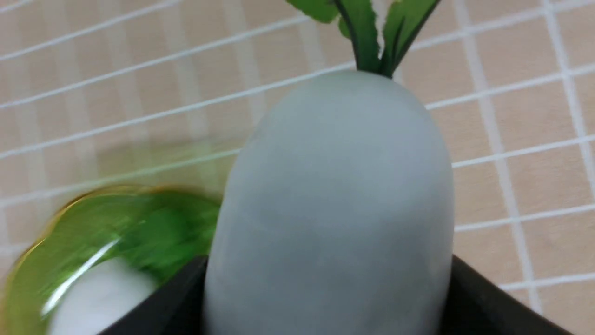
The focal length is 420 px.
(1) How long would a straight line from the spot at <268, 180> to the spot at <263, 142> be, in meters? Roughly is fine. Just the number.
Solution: 0.01
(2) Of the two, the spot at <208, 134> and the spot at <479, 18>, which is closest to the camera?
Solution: spot at <479, 18>
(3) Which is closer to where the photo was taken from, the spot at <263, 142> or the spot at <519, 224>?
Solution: spot at <263, 142>
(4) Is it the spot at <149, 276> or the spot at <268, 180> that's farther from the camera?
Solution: spot at <149, 276>
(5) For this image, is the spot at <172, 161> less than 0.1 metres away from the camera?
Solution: No
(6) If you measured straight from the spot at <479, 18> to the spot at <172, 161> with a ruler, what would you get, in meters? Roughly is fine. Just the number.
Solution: 0.20
